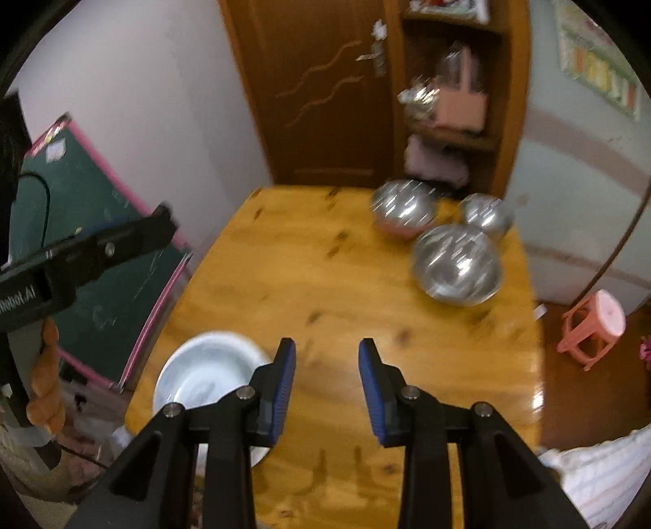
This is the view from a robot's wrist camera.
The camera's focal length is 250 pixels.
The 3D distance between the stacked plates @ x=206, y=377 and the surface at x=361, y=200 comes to 470 millimetres.
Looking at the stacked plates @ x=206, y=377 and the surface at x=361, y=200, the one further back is the surface at x=361, y=200.
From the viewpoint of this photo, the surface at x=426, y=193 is 419 millimetres away.
